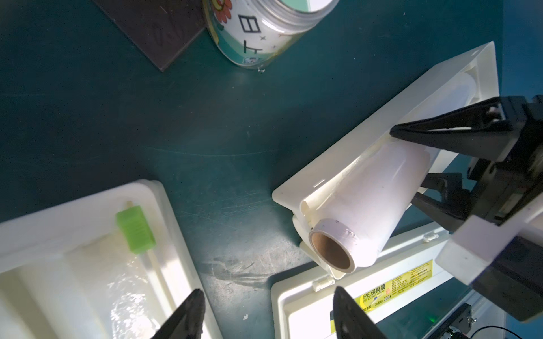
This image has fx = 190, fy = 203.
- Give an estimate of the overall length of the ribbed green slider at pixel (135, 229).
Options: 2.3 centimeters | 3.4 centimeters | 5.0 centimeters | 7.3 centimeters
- 2.3 centimeters
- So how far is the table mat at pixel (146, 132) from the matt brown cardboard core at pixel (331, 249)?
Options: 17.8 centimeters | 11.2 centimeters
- 17.8 centimeters
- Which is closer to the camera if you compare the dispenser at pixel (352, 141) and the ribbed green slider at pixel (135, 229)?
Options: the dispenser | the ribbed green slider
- the ribbed green slider
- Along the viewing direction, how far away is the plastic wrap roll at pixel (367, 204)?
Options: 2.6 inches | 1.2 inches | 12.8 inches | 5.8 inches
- 5.8 inches
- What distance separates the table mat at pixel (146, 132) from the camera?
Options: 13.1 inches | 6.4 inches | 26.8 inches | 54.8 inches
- 6.4 inches
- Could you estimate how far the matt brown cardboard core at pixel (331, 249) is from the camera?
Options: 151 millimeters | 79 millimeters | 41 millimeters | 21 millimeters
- 151 millimeters
